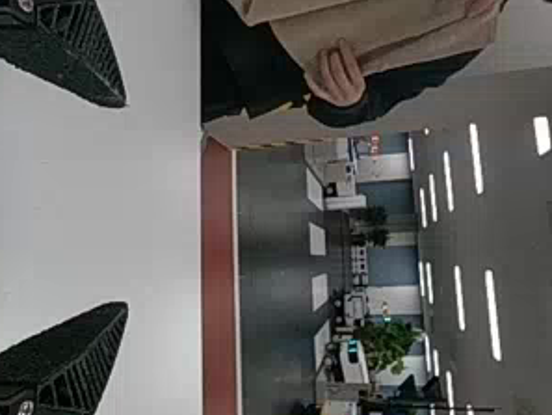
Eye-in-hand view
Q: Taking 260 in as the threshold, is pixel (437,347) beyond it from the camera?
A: yep
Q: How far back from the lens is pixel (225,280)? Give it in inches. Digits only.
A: 116.2
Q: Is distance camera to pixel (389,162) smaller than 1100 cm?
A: yep
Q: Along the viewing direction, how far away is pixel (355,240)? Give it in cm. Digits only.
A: 899.0
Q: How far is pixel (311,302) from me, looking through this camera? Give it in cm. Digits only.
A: 634.7
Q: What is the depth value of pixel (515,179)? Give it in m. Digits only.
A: 4.670
